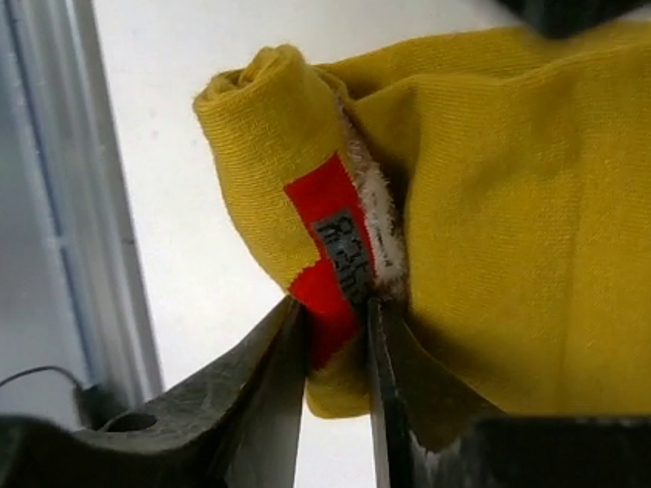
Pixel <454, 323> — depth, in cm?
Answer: About 12.8 centimeters.
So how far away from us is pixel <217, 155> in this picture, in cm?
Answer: About 12.3 centimeters.
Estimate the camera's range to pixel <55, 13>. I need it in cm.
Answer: About 26.0 centimeters.
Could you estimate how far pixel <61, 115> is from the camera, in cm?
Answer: About 28.4 centimeters.
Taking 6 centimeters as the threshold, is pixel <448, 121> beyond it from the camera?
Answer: Yes.
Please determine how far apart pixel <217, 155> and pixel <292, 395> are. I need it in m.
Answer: About 0.053 meters.
